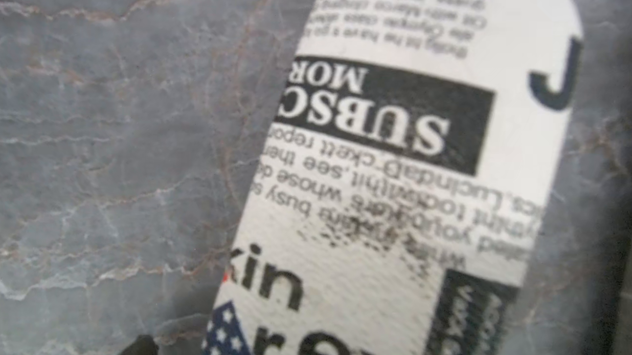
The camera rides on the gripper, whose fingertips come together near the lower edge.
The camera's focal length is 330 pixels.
For the jaws to point directly at the newspaper-print eyeglass case at pixel x=392, y=196, the camera frame direction is up.
Along the camera's viewing axis, the newspaper-print eyeglass case at pixel x=392, y=196 is 0.062 meters out.
The side offset from the fingertips to the newspaper-print eyeglass case at pixel x=392, y=196 works out to 0.017 meters to the right.
